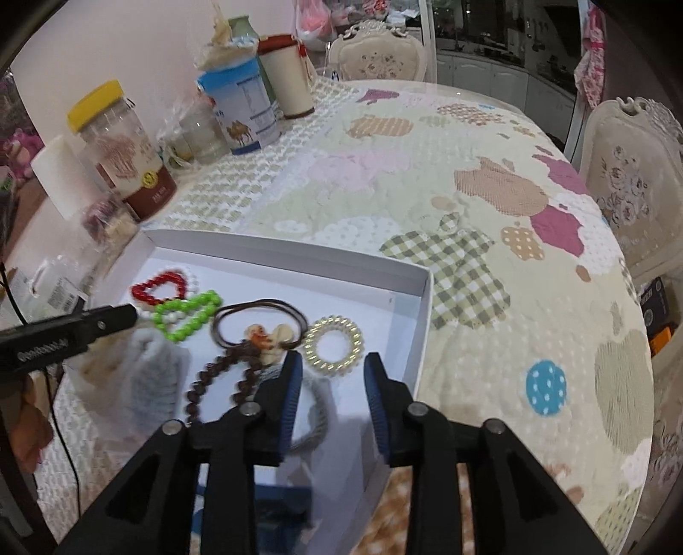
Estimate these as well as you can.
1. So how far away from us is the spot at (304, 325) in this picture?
187mm
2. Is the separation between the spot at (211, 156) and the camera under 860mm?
Yes
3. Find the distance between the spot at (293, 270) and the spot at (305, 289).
23mm
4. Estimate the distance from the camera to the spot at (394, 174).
279mm
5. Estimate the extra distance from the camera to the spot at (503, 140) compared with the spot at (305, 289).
98mm
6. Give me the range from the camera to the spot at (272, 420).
76mm
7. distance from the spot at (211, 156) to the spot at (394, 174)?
353mm
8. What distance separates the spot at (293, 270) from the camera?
219mm
